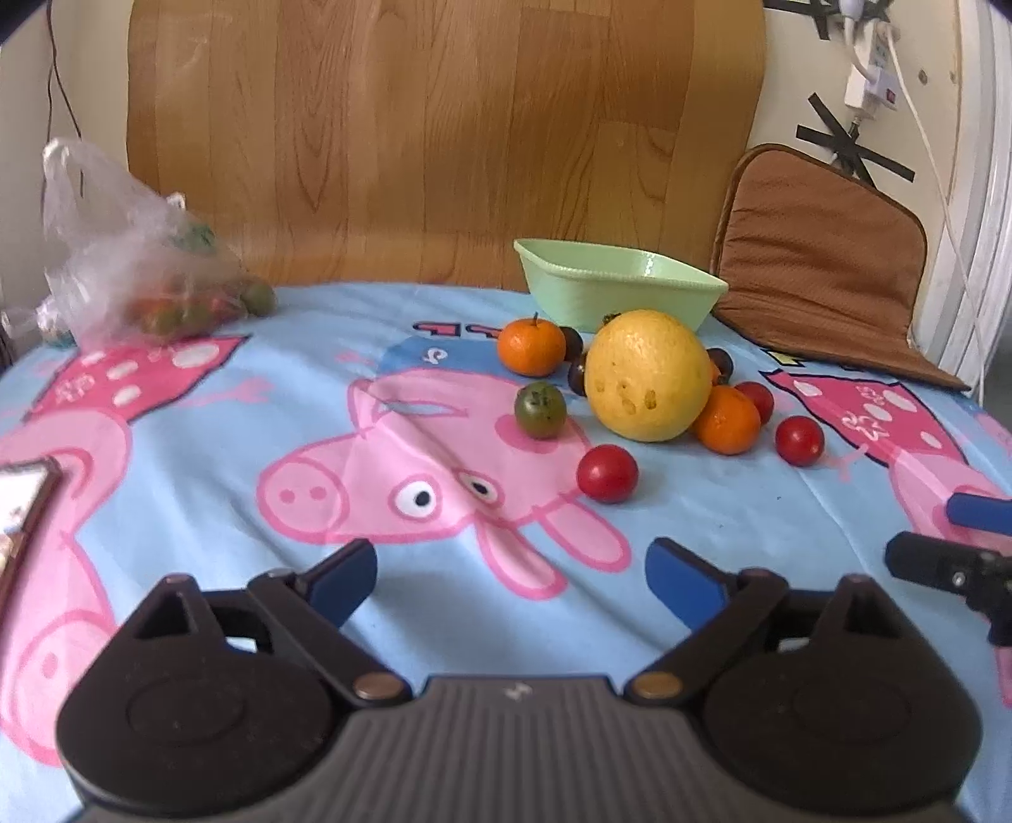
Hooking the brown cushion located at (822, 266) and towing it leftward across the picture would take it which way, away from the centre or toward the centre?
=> toward the centre
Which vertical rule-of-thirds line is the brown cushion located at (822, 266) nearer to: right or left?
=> right
